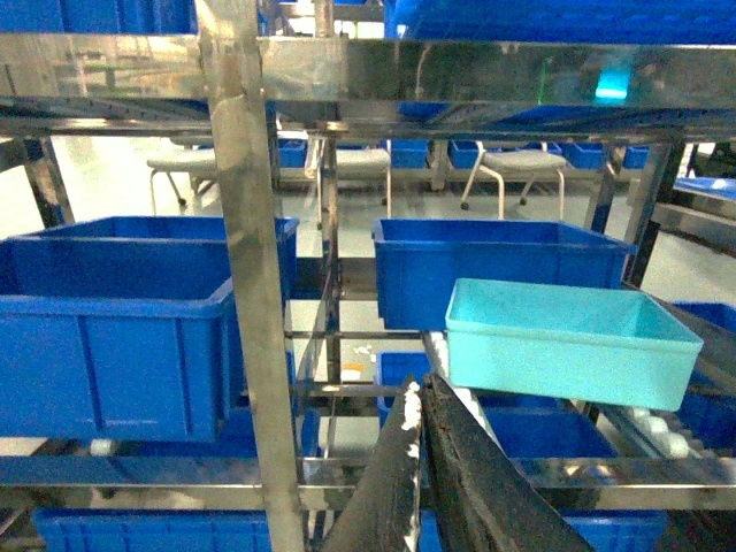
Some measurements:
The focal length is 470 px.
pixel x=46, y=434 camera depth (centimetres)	52
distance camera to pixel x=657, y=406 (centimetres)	62
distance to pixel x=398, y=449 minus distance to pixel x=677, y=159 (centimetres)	-94
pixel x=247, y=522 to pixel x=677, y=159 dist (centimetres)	113
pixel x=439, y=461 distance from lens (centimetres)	8
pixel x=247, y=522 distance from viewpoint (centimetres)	74
